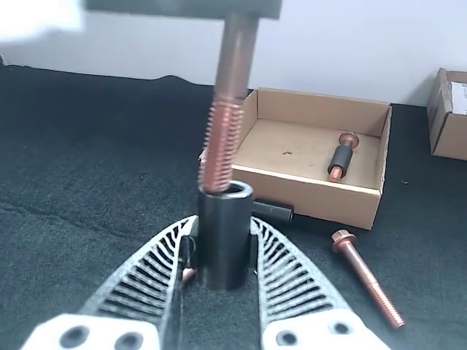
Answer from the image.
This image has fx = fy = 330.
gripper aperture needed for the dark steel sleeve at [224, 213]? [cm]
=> Around 1.9 centimeters, I'd say.
